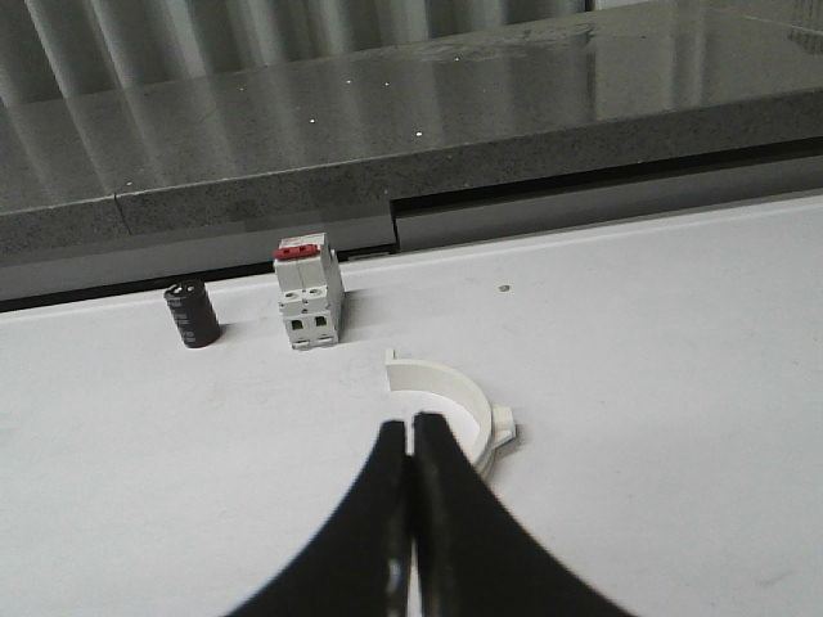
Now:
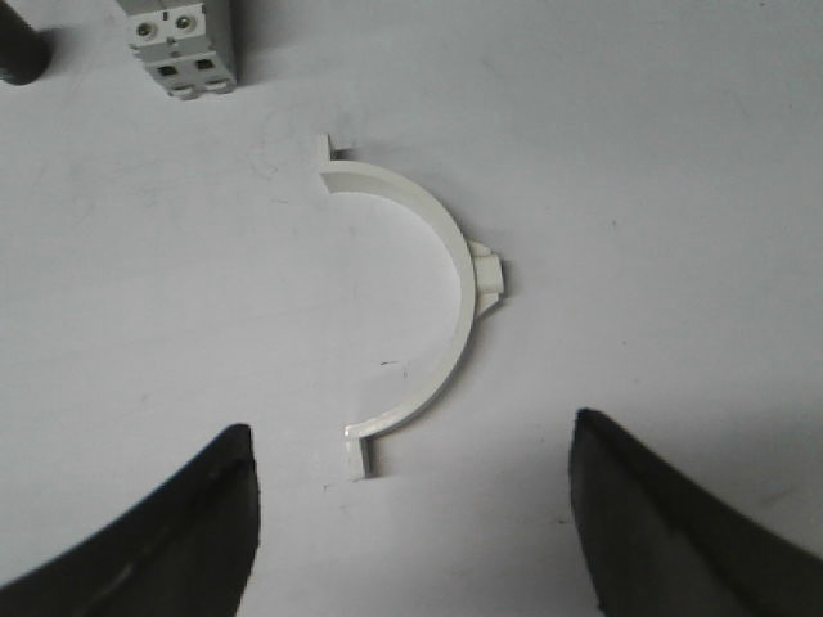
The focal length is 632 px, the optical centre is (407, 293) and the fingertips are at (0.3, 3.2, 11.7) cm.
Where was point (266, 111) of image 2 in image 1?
[354, 353]
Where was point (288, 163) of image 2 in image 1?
[364, 378]
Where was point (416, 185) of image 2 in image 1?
[453, 369]
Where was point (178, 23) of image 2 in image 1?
[310, 292]
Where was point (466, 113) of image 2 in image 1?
[491, 349]
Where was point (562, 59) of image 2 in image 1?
[558, 323]
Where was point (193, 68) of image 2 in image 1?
[313, 324]
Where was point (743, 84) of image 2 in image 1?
[686, 331]
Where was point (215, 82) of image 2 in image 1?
[324, 338]
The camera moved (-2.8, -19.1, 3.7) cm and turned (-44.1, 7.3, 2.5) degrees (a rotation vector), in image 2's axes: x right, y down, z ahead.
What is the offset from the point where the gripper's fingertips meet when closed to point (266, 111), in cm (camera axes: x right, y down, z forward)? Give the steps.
In image 1: (354, 353)
Lens distortion: small
Without the rotation = (354, 353) rotated by (44.1, -7.3, -2.5) degrees = (231, -213)
Shift in y = -213 - 111 = -324 px
Pixels from centre = -213 - 293 = -506 px
Depth = (focal length * move down - pixels from centre * move ahead) / shift = (632 * (-19.1) - (-506) * 3.7) / (-324) = (-12071.2 - (-1872.2)) / (-324) = -10199 / (-324) = 31.5 cm
Right of the camera = (x - centre x) * depth / focal length = (266 - 407) * 31.5 / 632 = -7.0 cm
Down from the camera = (y - centre y) * depth / focal length = (111 - 293) * 31.5 / 632 = -9.1 cm
From the fingertips = (right, down, depth) - fingertips = (-7.0, -9.1, 31.5) - (0.3, 3.2, 11.7) = (-7.3, -12.3, 19.8) cm
Is that point where the fingertips would close? no
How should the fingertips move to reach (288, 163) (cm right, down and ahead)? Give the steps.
In image 1: (364, 378)
Lens distortion: small
Without the rotation = (364, 378) rotated by (44.1, -7.3, -2.5) degrees = (249, -173)
Shift in y = -173 - 163 = -336 px
Pixels from centre = -173 - 293 = -466 px
Depth = (focal length * move down - pixels from centre * move ahead) / shift = (632 * (-19.1) - (-466) * 3.7) / (-336) = (-12071.2 - (-1724.2)) / (-336) = -10347 / (-336) = 30.8 cm
Right of the camera = (x - centre x) * depth / focal length = (288 - 407) * 30.8 / 632 = -5.8 cm
Down from the camera = (y - centre y) * depth / focal length = (163 - 293) * 30.8 / 632 = -6.3 cm
From the fingertips = (right, down, depth) - fingertips = (-5.8, -6.3, 30.8) - (0.3, 3.2, 11.7) = (-6.1, -9.5, 19.1) cm
Is that point where the fingertips would close? no
